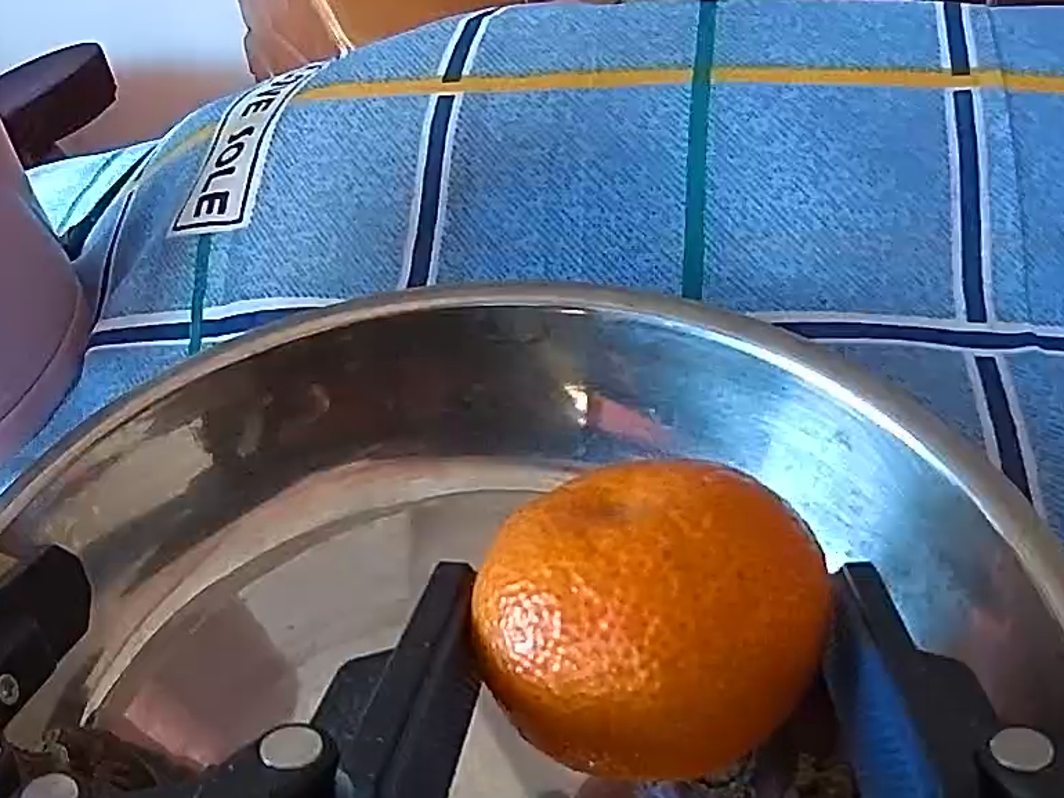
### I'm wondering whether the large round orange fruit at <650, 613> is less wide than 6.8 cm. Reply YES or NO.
YES

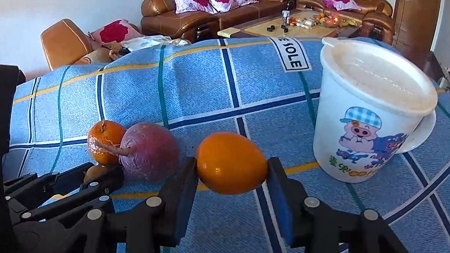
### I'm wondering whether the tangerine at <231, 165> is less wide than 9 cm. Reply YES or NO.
YES

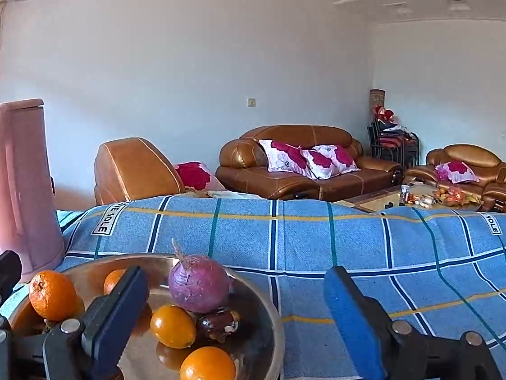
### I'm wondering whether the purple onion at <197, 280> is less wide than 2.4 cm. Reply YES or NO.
NO

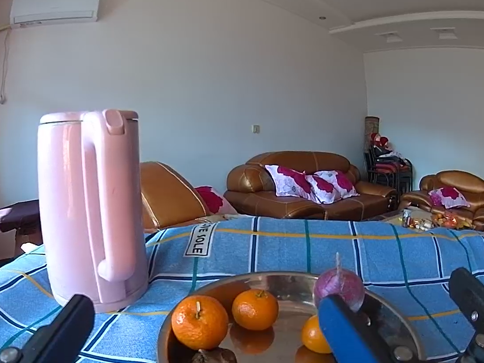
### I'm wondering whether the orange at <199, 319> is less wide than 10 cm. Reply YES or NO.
YES

